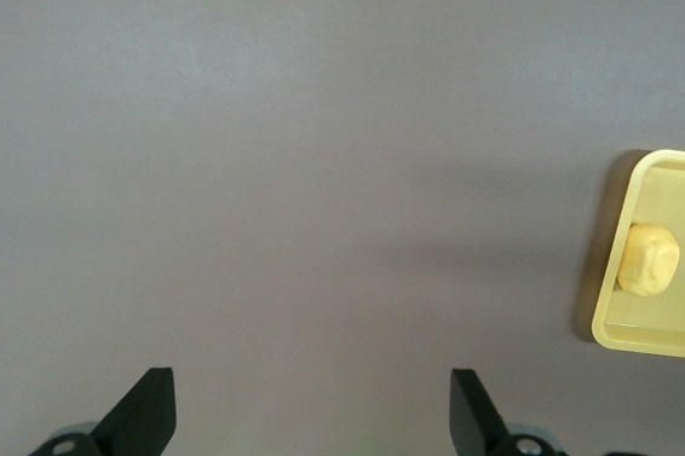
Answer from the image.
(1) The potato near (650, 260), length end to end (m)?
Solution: 0.092 m
